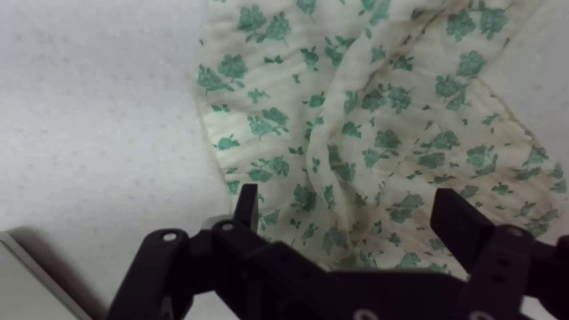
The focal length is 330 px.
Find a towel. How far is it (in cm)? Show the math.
Position in the image: (358, 120)
Endpoints: (208, 138), (535, 138)
Size in the image = 535 - 208 = 327 px
Actual size ~ 19.5 cm
Depth = focal length * actual size / size in the image = 330 * 19.5 / 327 = 19.7 cm
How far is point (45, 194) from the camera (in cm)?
21.4
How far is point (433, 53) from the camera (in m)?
0.159
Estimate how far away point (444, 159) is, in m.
0.197
